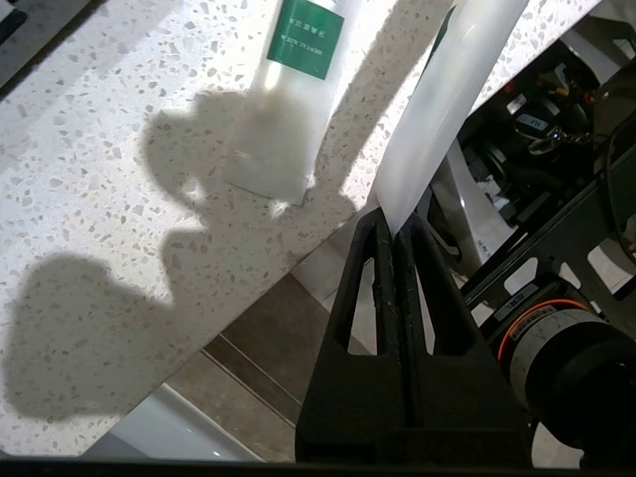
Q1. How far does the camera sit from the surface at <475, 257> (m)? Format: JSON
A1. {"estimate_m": 0.932}

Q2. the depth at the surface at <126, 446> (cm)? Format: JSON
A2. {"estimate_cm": 50.9}

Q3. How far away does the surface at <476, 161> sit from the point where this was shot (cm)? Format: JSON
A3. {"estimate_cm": 91.2}

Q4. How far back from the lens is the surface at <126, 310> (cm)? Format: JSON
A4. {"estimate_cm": 23.2}

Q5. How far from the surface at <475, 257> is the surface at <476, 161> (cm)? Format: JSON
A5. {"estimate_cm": 21.0}

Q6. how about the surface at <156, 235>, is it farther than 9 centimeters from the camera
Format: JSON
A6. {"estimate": true}

